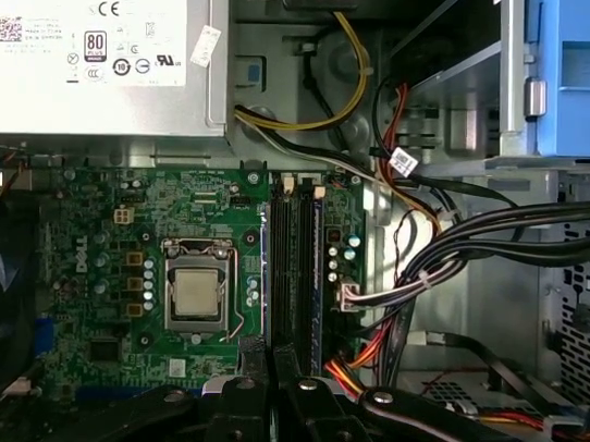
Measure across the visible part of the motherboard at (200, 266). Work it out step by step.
Actual size ≈ 15.6 cm
Opposite edges: (198, 387), (202, 170)
Size in the image = √((202 - 198)² + (387 - 170)²) = 217 px
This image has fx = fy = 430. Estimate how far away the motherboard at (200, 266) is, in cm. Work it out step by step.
Distance from the camera = focal length × actual size / size in the image = 430 × 15.6 / 217 = 30.9 cm
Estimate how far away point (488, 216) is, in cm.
23.5
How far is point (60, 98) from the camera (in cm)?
16.8
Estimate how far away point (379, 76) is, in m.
0.31
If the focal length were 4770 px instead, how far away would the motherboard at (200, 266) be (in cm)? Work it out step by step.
Distance from the camera = focal length × actual size / size in the image = 4770 × 15.6 / 217 = 342.9 cm
